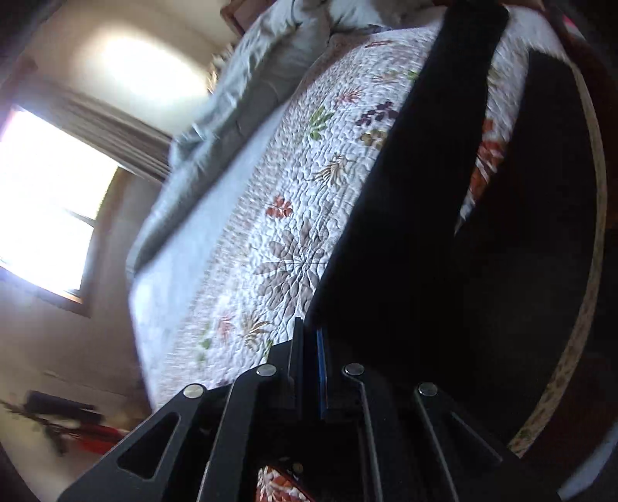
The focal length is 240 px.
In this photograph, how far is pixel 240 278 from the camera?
0.513m

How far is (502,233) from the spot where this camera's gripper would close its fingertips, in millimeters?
238

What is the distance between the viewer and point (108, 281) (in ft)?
4.921

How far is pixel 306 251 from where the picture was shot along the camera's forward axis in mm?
395

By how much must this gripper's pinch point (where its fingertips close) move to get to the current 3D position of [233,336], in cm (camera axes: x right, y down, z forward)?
(-15.6, 11.9, 33.3)

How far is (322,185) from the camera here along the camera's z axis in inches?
16.37

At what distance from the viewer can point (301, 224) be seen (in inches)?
16.69

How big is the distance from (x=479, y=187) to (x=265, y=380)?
299mm

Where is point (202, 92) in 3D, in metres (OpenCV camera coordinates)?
(-0.898, -1.438, 1.470)

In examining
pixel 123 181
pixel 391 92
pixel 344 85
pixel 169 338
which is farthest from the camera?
pixel 123 181

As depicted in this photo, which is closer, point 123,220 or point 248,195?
point 248,195

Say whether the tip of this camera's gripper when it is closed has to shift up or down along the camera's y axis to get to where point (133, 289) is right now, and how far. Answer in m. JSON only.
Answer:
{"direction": "down", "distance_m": 0.142}

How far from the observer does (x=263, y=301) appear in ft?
1.408

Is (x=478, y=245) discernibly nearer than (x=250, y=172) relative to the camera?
Yes

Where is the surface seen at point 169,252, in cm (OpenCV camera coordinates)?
(-66.7, -5.0, 99.8)

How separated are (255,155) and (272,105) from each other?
0.737 feet

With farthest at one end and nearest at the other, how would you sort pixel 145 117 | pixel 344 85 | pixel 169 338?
1. pixel 145 117
2. pixel 169 338
3. pixel 344 85

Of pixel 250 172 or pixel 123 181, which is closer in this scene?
pixel 250 172

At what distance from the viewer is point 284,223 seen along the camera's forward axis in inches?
18.15

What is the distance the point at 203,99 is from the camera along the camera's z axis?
1504mm

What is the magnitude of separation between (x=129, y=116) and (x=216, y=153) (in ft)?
3.834

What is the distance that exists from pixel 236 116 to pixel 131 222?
1439 millimetres

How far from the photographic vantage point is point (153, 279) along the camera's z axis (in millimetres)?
1044

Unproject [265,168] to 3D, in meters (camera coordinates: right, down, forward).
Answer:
(-0.118, -0.258, 0.606)

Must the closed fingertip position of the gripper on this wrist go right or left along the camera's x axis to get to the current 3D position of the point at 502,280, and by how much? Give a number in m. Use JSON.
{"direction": "right", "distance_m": 0.207}

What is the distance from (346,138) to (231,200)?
0.423m

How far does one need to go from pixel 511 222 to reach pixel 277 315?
37.3cm
